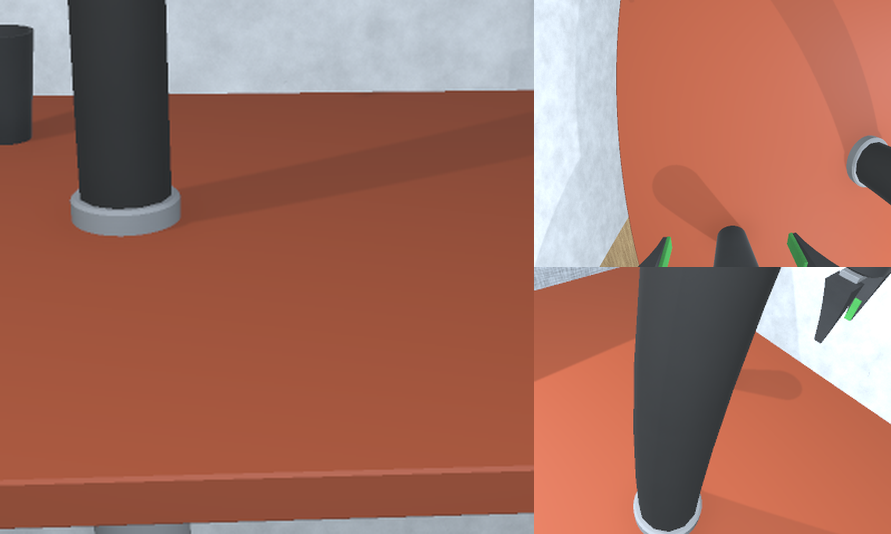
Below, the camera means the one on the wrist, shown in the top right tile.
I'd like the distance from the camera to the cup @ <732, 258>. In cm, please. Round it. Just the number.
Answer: 26
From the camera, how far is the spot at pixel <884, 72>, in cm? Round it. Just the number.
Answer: 29
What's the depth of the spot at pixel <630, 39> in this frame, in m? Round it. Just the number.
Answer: 0.29
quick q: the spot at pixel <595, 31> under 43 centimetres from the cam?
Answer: Nope
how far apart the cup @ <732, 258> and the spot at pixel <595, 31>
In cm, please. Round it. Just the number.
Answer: 90
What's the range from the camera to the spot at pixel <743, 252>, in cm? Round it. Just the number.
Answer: 27
